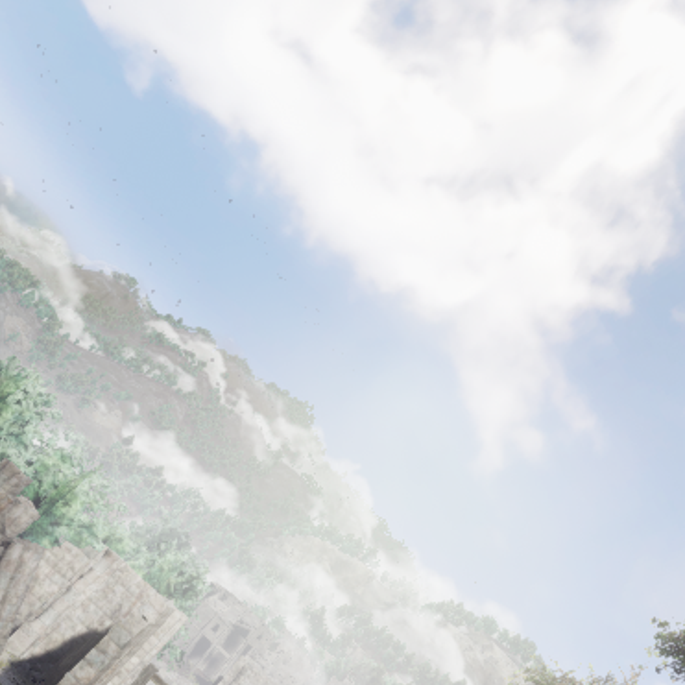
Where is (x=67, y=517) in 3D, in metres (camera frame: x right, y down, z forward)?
(-16.59, 11.12, 40.00)

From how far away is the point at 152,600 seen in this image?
25.1 meters

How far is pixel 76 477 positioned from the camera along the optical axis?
1527 inches

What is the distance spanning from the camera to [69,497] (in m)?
40.4

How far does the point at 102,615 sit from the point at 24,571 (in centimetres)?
594

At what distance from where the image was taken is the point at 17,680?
28292 millimetres

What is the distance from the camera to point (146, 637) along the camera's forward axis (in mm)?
27431

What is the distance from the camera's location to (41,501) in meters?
40.1

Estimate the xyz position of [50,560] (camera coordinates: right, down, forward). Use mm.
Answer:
(-15071, 11786, 34301)

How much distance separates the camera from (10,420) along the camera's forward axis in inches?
1856

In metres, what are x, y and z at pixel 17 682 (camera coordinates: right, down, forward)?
(-13.62, 14.81, 27.85)

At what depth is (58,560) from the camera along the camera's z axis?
113ft

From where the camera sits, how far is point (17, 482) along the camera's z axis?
30884 millimetres
